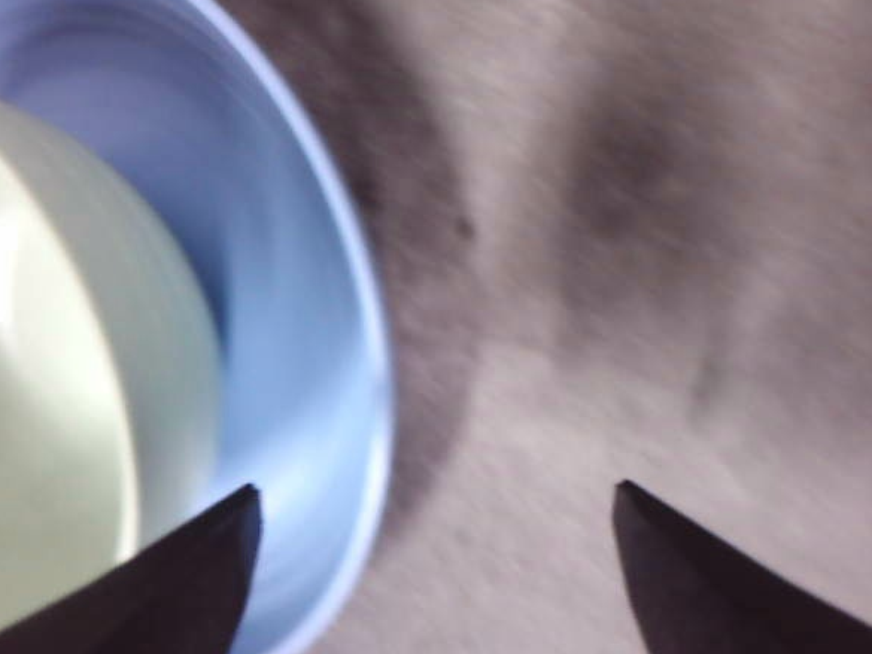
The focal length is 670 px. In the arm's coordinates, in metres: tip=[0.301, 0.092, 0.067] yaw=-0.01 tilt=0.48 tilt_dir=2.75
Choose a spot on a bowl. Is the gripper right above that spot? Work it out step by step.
Bowl: at (35, 361)
Spot straight below the gripper: (515, 436)
Error right in the picture ≈ -0.150 m
Error up in the picture ≈ 0.004 m
Picture right, in the arm's axes = (cos(yaw), sin(yaw)) = (cos(-0.01), sin(-0.01)) = (1.000, -0.010)
Picture up, in the arm's axes = (-sin(yaw), cos(yaw)) = (0.010, 1.000)
Move = error right · picture right + error up · picture up = -0.150 · (1.000, -0.010) + 0.004 · (0.010, 1.000) = (-0.150, 0.005) m
Target = tip + move = (0.301, 0.092) + (-0.150, 0.005) = (0.151, 0.097) m
Distance to move = √((-0.150)² + 0.005²) = 0.150 m
Lined up (within 0.02 m)? 0.150 ≥ 0.02, so no
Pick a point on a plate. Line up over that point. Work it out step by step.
Plate: at (304, 361)
Spot straight below the gripper: (515, 436)
Error right in the picture ≈ -0.056 m
Error up in the picture ≈ 0.013 m
Picture right, in the arm's axes = (cos(yaw), sin(yaw)) = (cos(-0.01), sin(-0.01)) = (1.000, -0.010)
Picture up, in the arm's axes = (-sin(yaw), cos(yaw)) = (0.010, 1.000)
Move = error right · picture right + error up · picture up = -0.056 · (1.000, -0.010) + 0.013 · (0.010, 1.000) = (-0.056, 0.014) m
Target = tip + move = (0.301, 0.092) + (-0.056, 0.014) = (0.245, 0.106) m
Distance to move = √((-0.056)² + 0.014²) = 0.058 m
Lined up before moving (within 0.02 m)? 0.058 ≥ 0.02, so no
